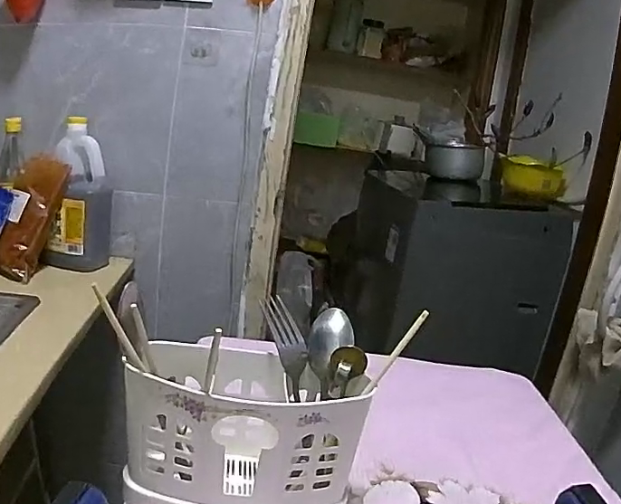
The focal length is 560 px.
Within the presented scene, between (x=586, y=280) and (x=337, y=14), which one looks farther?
(x=337, y=14)

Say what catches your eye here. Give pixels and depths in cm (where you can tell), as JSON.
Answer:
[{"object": "white utensil holder", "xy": [244, 440], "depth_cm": 37.3}, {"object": "spoon", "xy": [330, 335], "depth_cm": 43.1}, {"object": "fork", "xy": [283, 335], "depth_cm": 42.8}, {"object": "chopstick", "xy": [400, 348]}]

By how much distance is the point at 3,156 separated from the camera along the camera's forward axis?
0.88m

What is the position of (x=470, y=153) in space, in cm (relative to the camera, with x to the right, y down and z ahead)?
(48.2, -31.0, 164.3)

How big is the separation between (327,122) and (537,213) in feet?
3.09

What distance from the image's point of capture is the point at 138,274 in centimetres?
98.3

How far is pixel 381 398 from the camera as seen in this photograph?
0.63 m

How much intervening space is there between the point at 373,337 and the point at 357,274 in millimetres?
259

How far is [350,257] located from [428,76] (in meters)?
0.90

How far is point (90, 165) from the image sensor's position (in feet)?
2.79

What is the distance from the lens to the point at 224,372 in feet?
1.43

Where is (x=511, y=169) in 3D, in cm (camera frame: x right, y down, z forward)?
(57.4, -24.9, 152.9)

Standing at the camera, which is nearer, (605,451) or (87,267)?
(87,267)

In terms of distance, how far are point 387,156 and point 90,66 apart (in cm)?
145.2

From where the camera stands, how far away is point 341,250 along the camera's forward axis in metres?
1.96

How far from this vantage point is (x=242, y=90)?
36.02 inches

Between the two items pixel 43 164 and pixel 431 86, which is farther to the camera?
pixel 431 86

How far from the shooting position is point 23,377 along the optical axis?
0.54 metres
